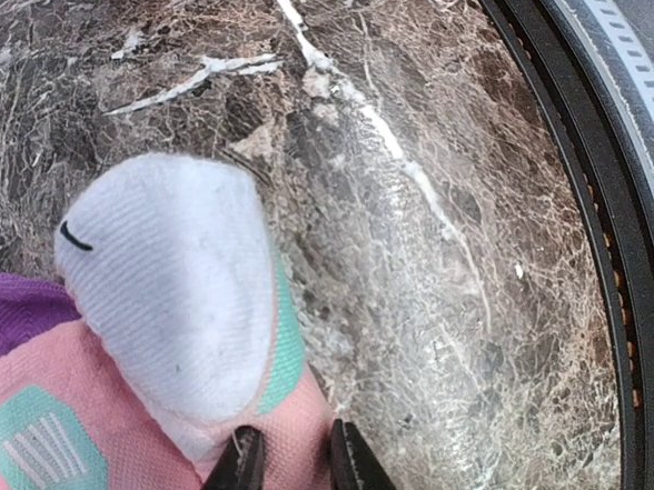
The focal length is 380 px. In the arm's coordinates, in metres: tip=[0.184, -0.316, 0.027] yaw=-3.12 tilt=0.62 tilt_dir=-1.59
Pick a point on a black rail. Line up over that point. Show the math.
Black rail: at (598, 190)
Where the gripper would land: (298, 439)
Gap right in the picture ≈ 0.139 m
Gap up in the picture ≈ 0.078 m
Picture right, in the arm's axes = (cos(yaw), sin(yaw)) = (cos(-3.12), sin(-3.12)) = (-1.000, -0.022)
Picture up, in the arm's axes = (-sin(yaw), cos(yaw)) = (0.022, -1.000)
Move = gap right × picture right + gap up × picture up = 0.139 × (-1.000, -0.022) + 0.078 × (0.022, -1.000) = (-0.137, -0.081) m
New position = tip + move = (0.184, -0.316) + (-0.137, -0.081) = (0.047, -0.397) m
Length of the move = √((-0.137)² + (-0.081)²) = 0.159 m
Lined up before the move (within 0.02 m)? 0.159 ≥ 0.02, so no
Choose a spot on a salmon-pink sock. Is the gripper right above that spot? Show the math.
Salmon-pink sock: at (63, 413)
Where the gripper would land: (298, 439)
Gap right in the picture ≈ -0.070 m
Gap up in the picture ≈ 0.003 m
Picture right, in the arm's axes = (cos(yaw), sin(yaw)) = (cos(-3.12), sin(-3.12)) = (-1.000, -0.022)
Picture up, in the arm's axes = (-sin(yaw), cos(yaw)) = (0.022, -1.000)
Move = gap right × picture right + gap up × picture up = -0.070 × (-1.000, -0.022) + 0.003 × (0.022, -1.000) = (0.070, -0.001) m
New position = tip + move = (0.184, -0.316) + (0.070, -0.001) = (0.254, -0.317) m
Length of the move = √(0.070² + (-0.001)²) = 0.070 m
Lined up (within 0.02 m)? 0.070 ≥ 0.02, so no
